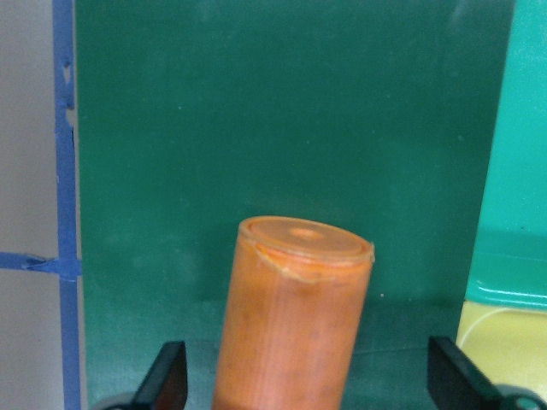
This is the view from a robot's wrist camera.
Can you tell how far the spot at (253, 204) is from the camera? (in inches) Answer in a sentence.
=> The spot at (253, 204) is at a depth of 5.8 in.
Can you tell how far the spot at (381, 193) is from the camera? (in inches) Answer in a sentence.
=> The spot at (381, 193) is at a depth of 5.8 in.
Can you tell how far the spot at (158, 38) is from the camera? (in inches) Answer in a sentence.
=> The spot at (158, 38) is at a depth of 5.3 in.
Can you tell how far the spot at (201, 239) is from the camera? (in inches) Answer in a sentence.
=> The spot at (201, 239) is at a depth of 5.9 in.
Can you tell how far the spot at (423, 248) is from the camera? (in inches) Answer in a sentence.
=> The spot at (423, 248) is at a depth of 6.0 in.
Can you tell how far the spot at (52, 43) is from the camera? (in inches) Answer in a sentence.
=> The spot at (52, 43) is at a depth of 7.8 in.
